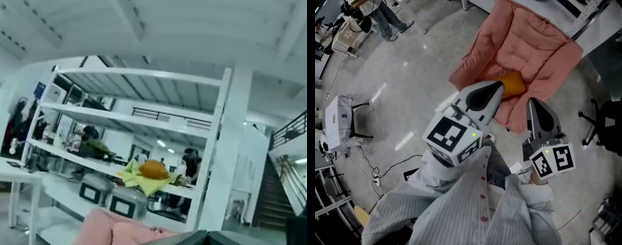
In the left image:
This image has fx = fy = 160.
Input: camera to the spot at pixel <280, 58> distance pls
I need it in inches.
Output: It's about 55 inches away.
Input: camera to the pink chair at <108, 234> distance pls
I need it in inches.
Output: It's about 23 inches away.
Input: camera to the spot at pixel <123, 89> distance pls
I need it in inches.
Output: It's about 72 inches away.
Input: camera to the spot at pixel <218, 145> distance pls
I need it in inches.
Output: It's about 52 inches away.
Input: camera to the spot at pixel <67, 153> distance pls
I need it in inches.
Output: It's about 52 inches away.
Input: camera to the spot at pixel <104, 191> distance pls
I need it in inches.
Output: It's about 51 inches away.
